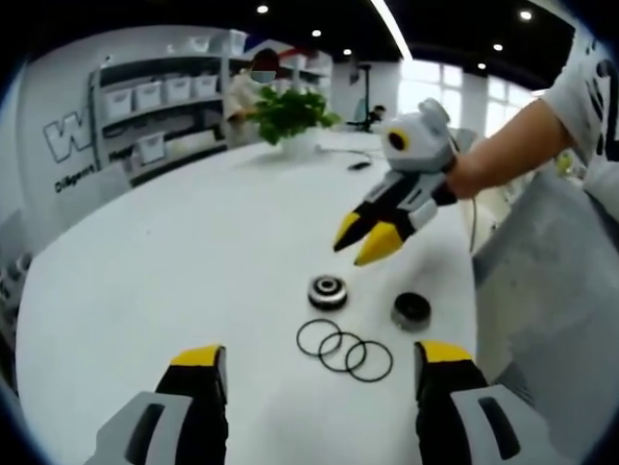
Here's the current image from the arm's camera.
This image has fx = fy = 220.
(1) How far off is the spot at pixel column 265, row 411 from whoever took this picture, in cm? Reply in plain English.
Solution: Measured from the camera, the spot at pixel column 265, row 411 is 13.3 centimetres away.
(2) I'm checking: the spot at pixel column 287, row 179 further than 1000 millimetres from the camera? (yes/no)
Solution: no
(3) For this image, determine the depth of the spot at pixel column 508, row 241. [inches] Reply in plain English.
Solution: The distance from the camera to the spot at pixel column 508, row 241 is 9.0 inches.
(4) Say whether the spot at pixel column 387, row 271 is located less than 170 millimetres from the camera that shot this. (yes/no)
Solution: no
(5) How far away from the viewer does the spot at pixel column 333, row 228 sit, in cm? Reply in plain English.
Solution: The spot at pixel column 333, row 228 has a depth from the camera of 37.3 centimetres.
